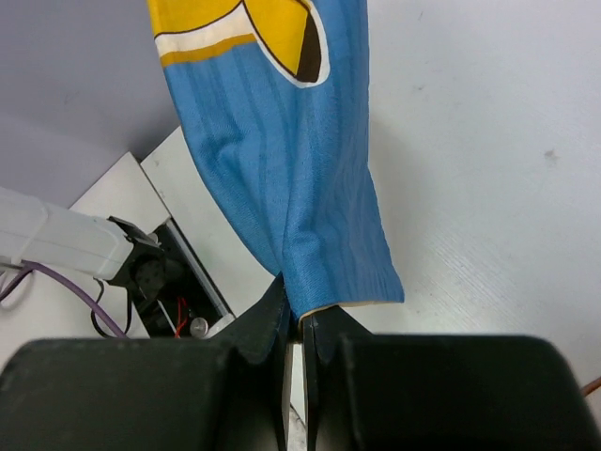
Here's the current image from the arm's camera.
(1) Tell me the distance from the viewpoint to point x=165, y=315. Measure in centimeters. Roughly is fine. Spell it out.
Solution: fifty-five centimetres
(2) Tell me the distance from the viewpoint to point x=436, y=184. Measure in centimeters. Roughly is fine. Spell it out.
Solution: forty-eight centimetres
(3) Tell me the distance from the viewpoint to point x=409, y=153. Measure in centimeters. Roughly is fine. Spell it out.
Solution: fifty centimetres
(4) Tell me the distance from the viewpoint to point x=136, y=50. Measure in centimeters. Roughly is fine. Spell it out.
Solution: fifty-eight centimetres
